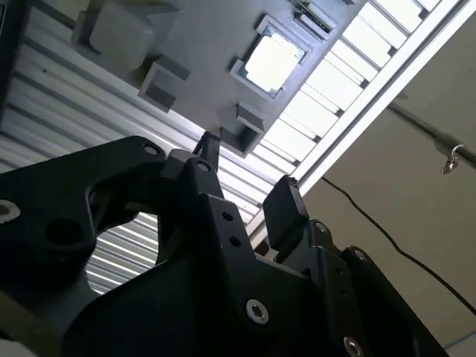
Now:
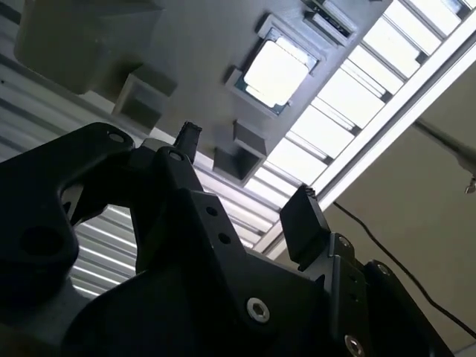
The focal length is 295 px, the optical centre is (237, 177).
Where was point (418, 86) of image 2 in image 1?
[390, 75]
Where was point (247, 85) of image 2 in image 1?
[247, 72]
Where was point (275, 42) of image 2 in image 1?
[270, 37]
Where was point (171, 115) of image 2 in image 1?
[185, 99]
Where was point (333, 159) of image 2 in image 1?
[321, 138]
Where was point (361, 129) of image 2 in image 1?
[343, 112]
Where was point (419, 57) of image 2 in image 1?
[390, 51]
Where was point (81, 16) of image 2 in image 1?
[136, 15]
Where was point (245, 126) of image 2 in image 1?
[246, 108]
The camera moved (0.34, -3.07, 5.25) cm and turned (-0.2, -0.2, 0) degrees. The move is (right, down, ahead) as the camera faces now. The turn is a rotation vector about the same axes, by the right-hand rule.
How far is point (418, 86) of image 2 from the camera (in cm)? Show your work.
Same point in image 1: (390, 75)
Lens distortion: small
With the camera's turn undone = (390, 75) rotated by (0.2, 0.2, 0) degrees = (391, 74)
Parallax in x = 391 − 418 = -27 px
Pixels from centre = 391 − 237 = 154 px
Depth = (focal length × move right − pixels from centre × move ahead) / parallax = (295 × 0.34 − 154 × 5.25) / (-27) = (100.3 − 808.5) / (-27) = -708.2 / (-27) = 26.2 cm
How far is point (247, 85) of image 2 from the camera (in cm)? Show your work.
Same point in image 1: (247, 72)
Lens distortion: small
With the camera's turn undone = (247, 72) rotated by (0.2, 0.2, 0) degrees = (248, 71)
Parallax in y = 71 − 85 = -14 px
Pixels from centre = 71 − 177 = -106 px
Depth = (focal length × move down − pixels from centre × move ahead) / parallax = (295 × (-3.07) − (-106) × 5.25) / (-14) = (-905.65 − (-556.5)) / (-14) = -349.15 / (-14) = 24.9 cm
